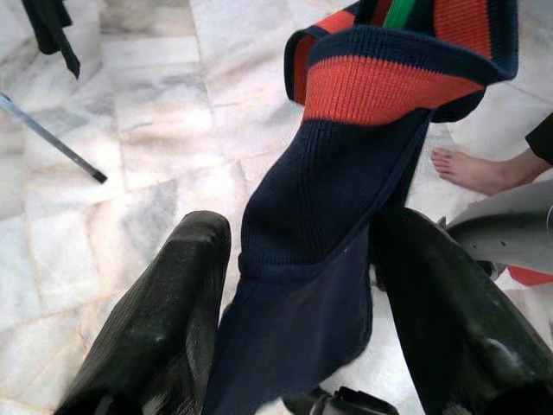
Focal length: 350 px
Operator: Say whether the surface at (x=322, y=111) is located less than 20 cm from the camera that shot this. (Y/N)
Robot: Y.
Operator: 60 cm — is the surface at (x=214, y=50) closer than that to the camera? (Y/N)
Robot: N.
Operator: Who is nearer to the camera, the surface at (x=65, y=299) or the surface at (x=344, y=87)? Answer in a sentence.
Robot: It looks like the surface at (x=344, y=87) is nearer.
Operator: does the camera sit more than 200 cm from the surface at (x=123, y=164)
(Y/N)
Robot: N.
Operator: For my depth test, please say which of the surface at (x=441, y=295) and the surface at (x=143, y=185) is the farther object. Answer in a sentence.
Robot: That's the surface at (x=143, y=185).
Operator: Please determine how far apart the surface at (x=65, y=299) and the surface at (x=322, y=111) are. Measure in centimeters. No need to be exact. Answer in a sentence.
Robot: It comes to 94 cm.
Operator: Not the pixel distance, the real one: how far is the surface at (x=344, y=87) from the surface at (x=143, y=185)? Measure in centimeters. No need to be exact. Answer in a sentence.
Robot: I get 93 cm.
